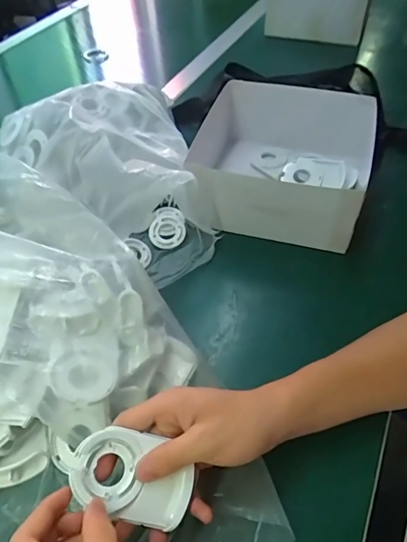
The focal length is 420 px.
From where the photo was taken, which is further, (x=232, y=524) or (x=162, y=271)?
(x=162, y=271)

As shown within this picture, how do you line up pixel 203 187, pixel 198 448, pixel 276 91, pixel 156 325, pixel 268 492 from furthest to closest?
pixel 276 91
pixel 203 187
pixel 156 325
pixel 268 492
pixel 198 448

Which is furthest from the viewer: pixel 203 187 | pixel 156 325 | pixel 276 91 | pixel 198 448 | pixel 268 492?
pixel 276 91

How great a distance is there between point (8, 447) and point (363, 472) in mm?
291

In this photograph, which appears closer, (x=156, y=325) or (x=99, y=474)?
(x=99, y=474)

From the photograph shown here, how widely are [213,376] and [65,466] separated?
15.0 cm

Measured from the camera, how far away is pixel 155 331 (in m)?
0.40

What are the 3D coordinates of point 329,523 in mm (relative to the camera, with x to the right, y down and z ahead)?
(100, 200, 334)

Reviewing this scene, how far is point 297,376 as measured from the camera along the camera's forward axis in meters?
0.33

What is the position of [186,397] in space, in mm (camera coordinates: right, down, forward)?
(-13, 94, 312)

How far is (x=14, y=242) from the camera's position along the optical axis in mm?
384

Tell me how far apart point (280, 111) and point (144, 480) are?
0.52 metres

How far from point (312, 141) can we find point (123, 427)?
513 millimetres

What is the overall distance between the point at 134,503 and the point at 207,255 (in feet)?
0.91

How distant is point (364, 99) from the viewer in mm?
560

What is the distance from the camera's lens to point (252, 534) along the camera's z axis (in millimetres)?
315

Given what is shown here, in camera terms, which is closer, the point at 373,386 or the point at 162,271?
the point at 373,386

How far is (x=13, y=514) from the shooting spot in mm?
331

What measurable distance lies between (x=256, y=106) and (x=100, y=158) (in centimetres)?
28.2

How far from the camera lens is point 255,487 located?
334mm

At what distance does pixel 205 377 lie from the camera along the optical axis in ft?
1.33

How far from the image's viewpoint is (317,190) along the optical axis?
0.45m

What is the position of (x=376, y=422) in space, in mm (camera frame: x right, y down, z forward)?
(144, 125, 349)
